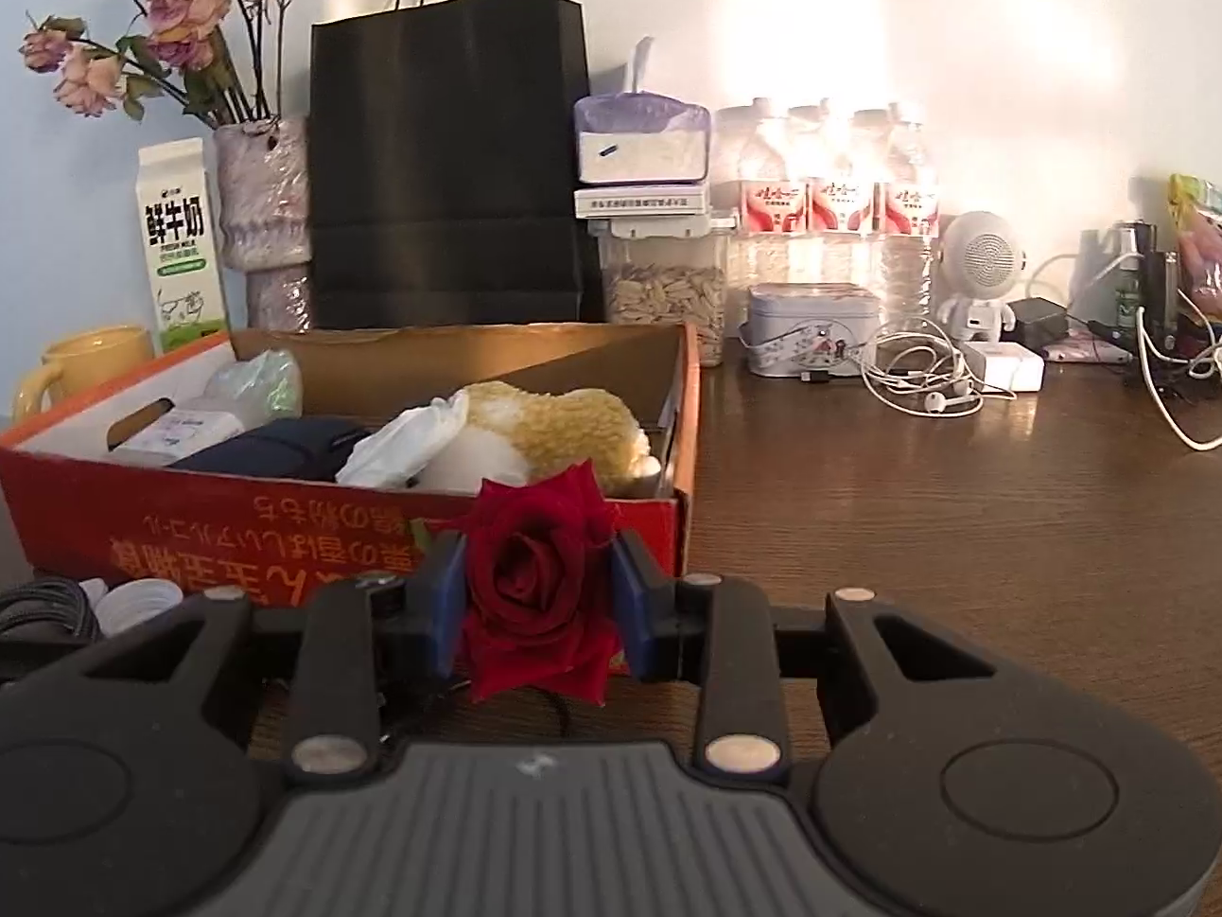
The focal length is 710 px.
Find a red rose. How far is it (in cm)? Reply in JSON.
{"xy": [538, 590], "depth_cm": 13.5}
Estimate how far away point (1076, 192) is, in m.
0.524
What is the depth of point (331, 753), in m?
0.056
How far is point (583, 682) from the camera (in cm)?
14.0
